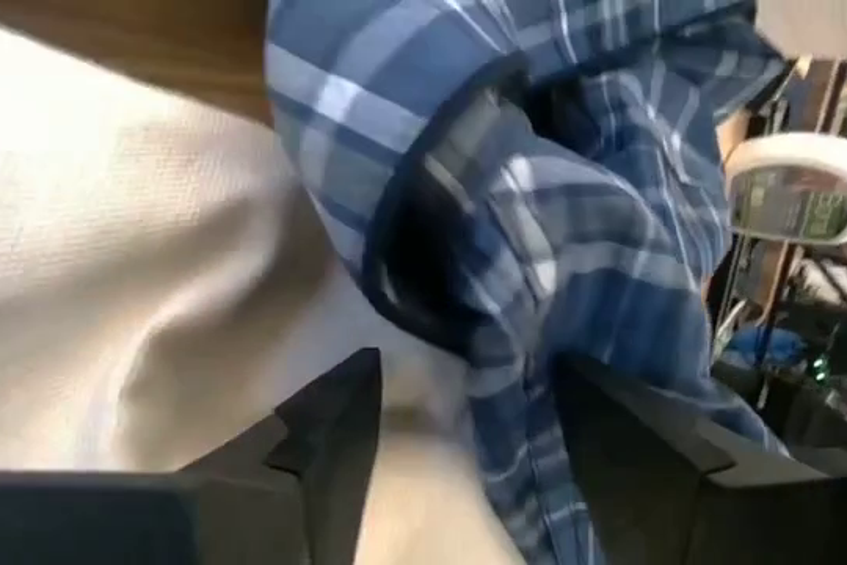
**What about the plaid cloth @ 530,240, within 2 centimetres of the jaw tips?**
No

